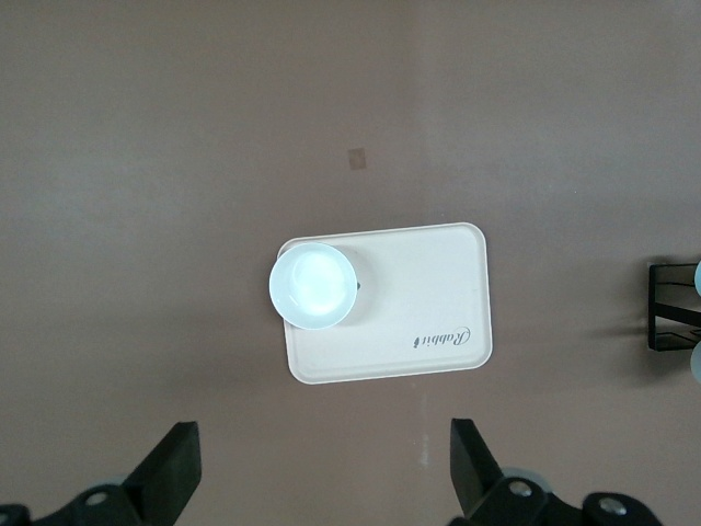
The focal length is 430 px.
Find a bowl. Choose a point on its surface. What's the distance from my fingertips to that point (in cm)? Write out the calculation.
Where the fingertips would meet: at (327, 428), depth ≈ 16.4 cm
Bowl: at (312, 276), depth ≈ 60.9 cm
Forward = object depth - fingertip depth = 60.9 - 16.4 = 44.5 cm
Right of the fingertips ≈ -4.9 cm
Down from the fingertips ≈ -4.9 cm
Total distance = √(forward² + right² + down²) = √(44.5² + (-4.9)² + (-4.9)²) = 45.0 cm
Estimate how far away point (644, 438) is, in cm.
65.5
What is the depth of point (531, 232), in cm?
62.5
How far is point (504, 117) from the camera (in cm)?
61.0
